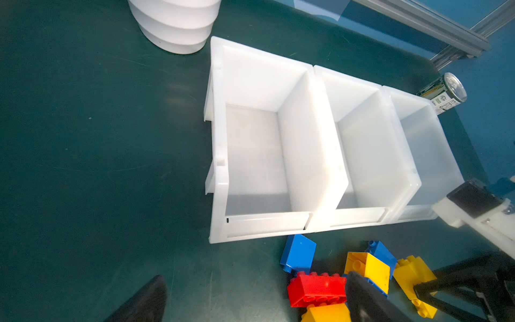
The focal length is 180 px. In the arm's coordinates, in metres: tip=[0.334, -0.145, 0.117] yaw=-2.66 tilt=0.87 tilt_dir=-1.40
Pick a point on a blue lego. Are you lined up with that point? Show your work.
Blue lego: at (299, 248)
Spot straight below the gripper: (217, 263)
Gap right in the image ≈ 0.093 m
Gap up in the image ≈ 0.012 m
Image right, in the arm's axes = (cos(yaw), sin(yaw)) = (cos(-2.66), sin(-2.66)) = (-0.886, -0.463)
Image up, in the arm's axes = (-sin(yaw), cos(yaw)) = (0.463, -0.886)
Move = gap right × image right + gap up × image up = 0.093 × (-0.886, -0.463) + 0.012 × (0.463, -0.886) = (-0.077, -0.054) m
Goal = tip + move = (0.334, -0.145) + (-0.077, -0.054) = (0.257, -0.199) m
Distance to move = √((-0.077)² + (-0.054)²) = 0.094 m
Lined up (within 0.02 m)? 0.094 ≥ 0.02, so no
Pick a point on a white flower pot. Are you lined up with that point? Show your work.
White flower pot: at (176, 22)
Spot straight below the gripper: (217, 263)
Gap right in the image ≈ -0.069 m
Gap up in the image ≈ 0.238 m
Image right, in the arm's axes = (cos(yaw), sin(yaw)) = (cos(-2.66), sin(-2.66)) = (-0.886, -0.463)
Image up, in the arm's axes = (-sin(yaw), cos(yaw)) = (0.463, -0.886)
Move = gap right × image right + gap up × image up = -0.069 × (-0.886, -0.463) + 0.238 × (0.463, -0.886) = (0.171, -0.179) m
Goal = tip + move = (0.334, -0.145) + (0.171, -0.179) = (0.505, -0.324) m
Distance to move = √(0.171² + (-0.179)²) = 0.248 m
Lined up (within 0.02 m)? 0.248 ≥ 0.02, so no
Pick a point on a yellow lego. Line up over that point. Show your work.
Yellow lego: at (362, 263)
Spot straight below the gripper: (217, 263)
Gap right in the image ≈ 0.179 m
Gap up in the image ≈ -0.005 m
Image right, in the arm's axes = (cos(yaw), sin(yaw)) = (cos(-2.66), sin(-2.66)) = (-0.886, -0.463)
Image up, in the arm's axes = (-sin(yaw), cos(yaw)) = (0.463, -0.886)
Move = gap right × image right + gap up × image up = 0.179 × (-0.886, -0.463) + (-0.005) × (0.463, -0.886) = (-0.161, -0.078) m
Goal = tip + move = (0.334, -0.145) + (-0.161, -0.078) = (0.173, -0.223) m
Distance to move = √((-0.161)² + (-0.078)²) = 0.179 m
Already lined up (within 0.02 m)? 0.179 ≥ 0.02, so no
